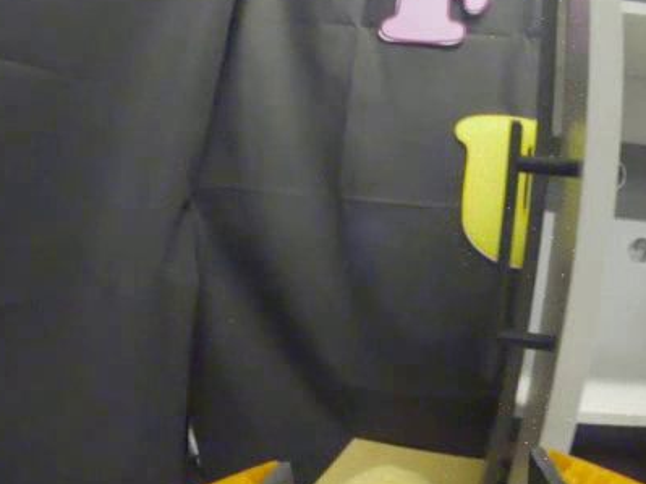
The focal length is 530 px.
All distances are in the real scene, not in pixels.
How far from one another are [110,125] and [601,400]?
33.71 inches

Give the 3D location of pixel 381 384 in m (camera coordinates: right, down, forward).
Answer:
(0.113, 0.334, 1.023)

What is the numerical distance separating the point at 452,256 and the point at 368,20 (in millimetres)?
586

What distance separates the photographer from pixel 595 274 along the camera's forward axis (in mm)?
206

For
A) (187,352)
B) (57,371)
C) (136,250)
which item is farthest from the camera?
(187,352)

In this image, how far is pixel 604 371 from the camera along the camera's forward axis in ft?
1.893

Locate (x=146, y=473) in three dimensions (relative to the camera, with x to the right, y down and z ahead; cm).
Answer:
(-36.4, 52.3, 89.8)

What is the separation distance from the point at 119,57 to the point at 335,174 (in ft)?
1.595

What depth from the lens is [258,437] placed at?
1.034m

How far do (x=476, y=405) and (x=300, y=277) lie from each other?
1.506ft

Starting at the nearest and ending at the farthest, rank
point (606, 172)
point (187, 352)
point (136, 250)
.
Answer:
1. point (606, 172)
2. point (136, 250)
3. point (187, 352)

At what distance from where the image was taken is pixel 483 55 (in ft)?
3.063

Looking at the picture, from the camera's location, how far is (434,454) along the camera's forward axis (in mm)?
985

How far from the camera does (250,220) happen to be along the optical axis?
1012 mm

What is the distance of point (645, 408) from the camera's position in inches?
17.66

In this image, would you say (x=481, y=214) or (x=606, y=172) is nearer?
(x=606, y=172)

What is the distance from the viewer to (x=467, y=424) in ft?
3.205

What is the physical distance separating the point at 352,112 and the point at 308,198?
214 mm

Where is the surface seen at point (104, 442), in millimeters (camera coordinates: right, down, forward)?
(-406, 415, 820)

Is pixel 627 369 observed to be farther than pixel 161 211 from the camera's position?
No

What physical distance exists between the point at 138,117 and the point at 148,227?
0.226 m

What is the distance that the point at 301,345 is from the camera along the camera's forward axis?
102.3 cm

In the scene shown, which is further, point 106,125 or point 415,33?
point 415,33
